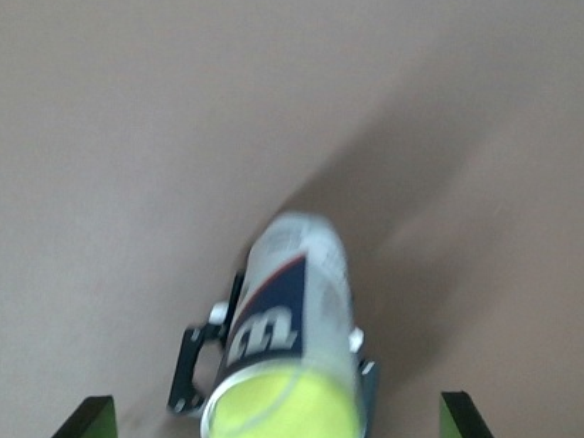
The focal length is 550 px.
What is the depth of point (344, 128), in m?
0.425
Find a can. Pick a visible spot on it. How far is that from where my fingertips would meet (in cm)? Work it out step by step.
Where the fingertips would meet: at (279, 403), depth ≈ 16.4 cm
Can: at (282, 414), depth ≈ 25.2 cm
Ahead = object depth − fingertip depth = 25.2 − 16.4 = 8.8 cm
Right of the fingertips ≈ -0.5 cm
Down from the fingertips ≈ 3.8 cm
Total distance = √(ahead² + right² + down²) = √(8.8² + (-0.5)² + 3.8²) = 9.6 cm
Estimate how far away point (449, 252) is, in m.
0.461
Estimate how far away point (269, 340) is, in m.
0.268
